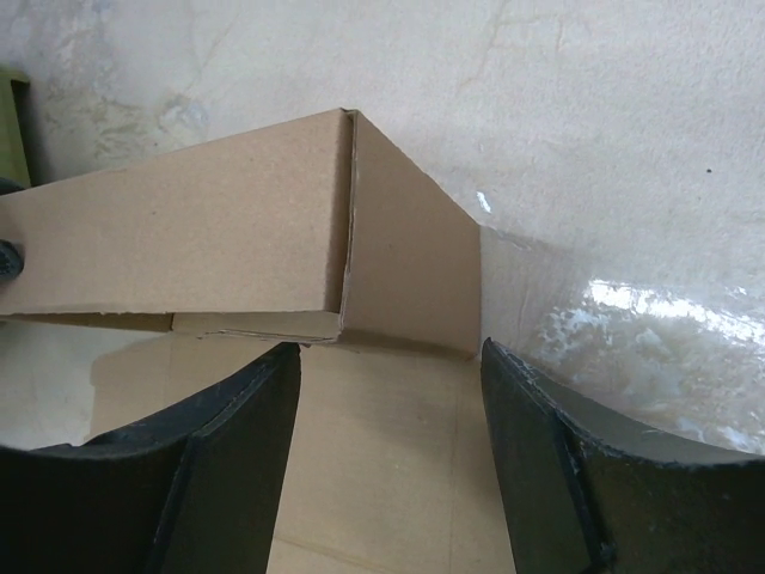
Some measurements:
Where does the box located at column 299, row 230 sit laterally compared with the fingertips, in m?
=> About 0.019 m to the left.
